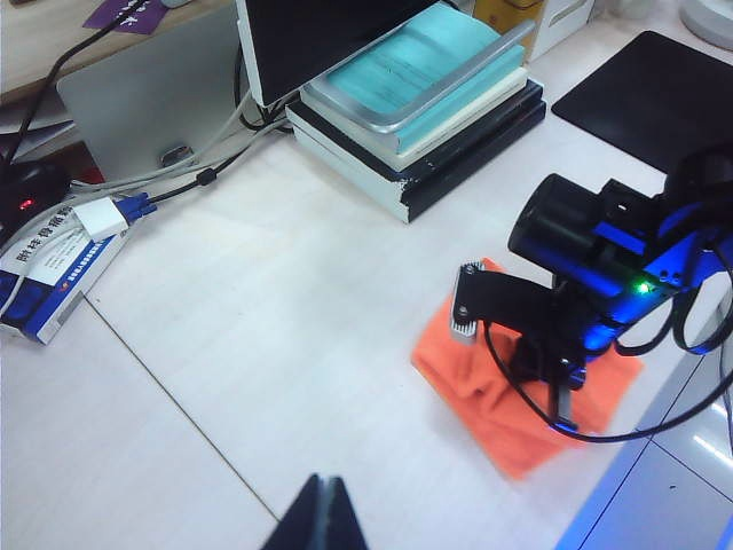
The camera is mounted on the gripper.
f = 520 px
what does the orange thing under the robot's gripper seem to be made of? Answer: it looks like it's made of soft fabric.
Report the distance the rag at pixel (504,425) lies ahead of the fingertips along the gripper's heading. Tell me briefly. Answer: 0.290 meters in the pointing direction.
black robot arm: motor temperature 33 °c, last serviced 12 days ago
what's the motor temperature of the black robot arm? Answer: the motor temperature is 33 °c.
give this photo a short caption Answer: robot arm over a cluttered desk
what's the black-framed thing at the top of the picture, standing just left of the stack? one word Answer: monitor
